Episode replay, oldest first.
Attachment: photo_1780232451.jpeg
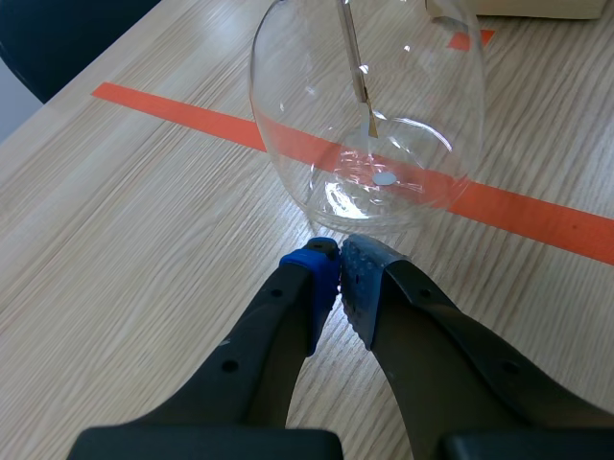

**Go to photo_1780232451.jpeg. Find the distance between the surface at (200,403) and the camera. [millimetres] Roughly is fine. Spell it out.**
sixty millimetres

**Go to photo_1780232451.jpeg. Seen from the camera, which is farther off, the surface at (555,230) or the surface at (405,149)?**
the surface at (405,149)

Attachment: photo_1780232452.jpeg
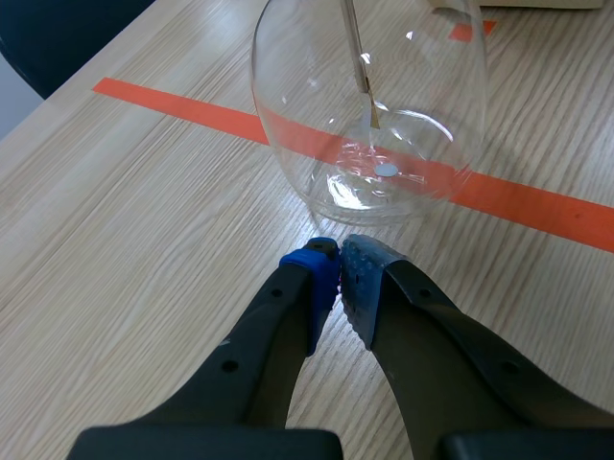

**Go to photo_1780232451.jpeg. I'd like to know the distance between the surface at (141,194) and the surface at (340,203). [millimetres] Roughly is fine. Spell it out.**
one hundred forty-six millimetres

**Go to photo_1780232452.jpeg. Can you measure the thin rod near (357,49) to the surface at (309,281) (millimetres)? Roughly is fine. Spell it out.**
ninety-seven millimetres

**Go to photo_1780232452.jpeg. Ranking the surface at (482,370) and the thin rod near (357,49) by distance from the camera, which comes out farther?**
the thin rod near (357,49)

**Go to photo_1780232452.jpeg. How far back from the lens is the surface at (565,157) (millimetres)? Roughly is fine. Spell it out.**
one hundred sixty-six millimetres

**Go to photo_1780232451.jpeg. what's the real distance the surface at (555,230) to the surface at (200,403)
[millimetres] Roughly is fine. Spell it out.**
one hundred fifty-four millimetres

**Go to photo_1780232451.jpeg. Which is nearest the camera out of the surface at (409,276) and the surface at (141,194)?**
the surface at (409,276)

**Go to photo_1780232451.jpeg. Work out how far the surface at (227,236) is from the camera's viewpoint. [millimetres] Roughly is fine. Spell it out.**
two hundred eleven millimetres

